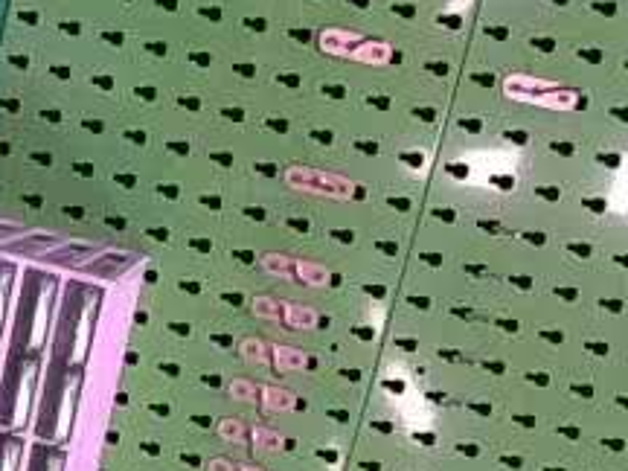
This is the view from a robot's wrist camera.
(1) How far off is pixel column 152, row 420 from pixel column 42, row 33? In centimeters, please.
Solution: I'd say 45.9 centimeters.
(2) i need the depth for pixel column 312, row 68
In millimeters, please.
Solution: That's 678 millimeters.
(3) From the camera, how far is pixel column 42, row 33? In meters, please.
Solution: It's roughly 0.652 meters from the lens.
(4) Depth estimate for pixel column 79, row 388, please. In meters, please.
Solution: Pixel column 79, row 388 sits about 0.553 meters away.
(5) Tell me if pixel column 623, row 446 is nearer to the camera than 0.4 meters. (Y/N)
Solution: N
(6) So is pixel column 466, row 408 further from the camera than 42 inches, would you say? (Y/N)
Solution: N
